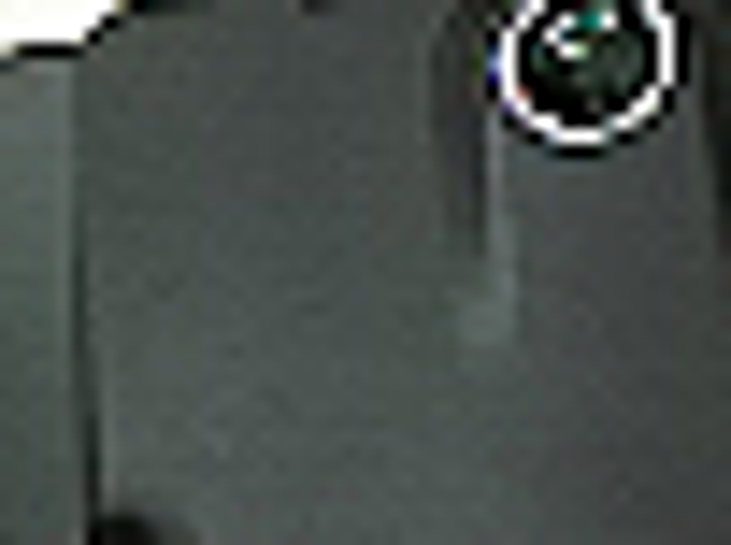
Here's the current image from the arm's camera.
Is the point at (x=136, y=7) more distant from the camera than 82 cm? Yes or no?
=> No.
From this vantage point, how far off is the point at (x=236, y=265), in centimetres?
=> 43.0 cm.
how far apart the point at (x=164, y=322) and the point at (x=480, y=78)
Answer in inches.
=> 5.1 in.
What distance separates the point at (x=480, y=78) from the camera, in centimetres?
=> 43.8 cm.
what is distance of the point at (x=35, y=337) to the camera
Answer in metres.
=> 0.456 m.
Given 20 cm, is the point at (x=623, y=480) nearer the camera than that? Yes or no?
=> No.
